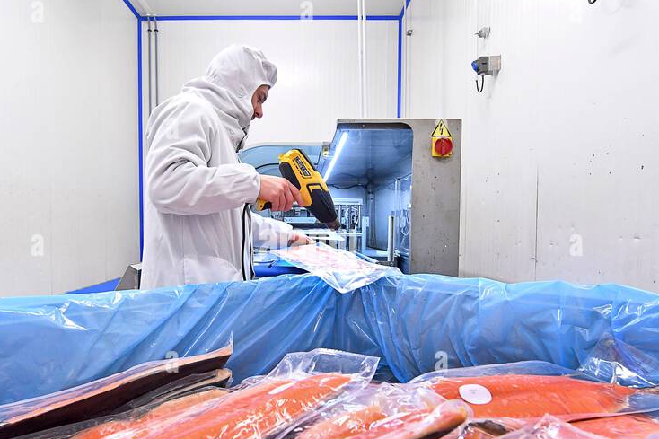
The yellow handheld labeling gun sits 5.3 feet from the camera.
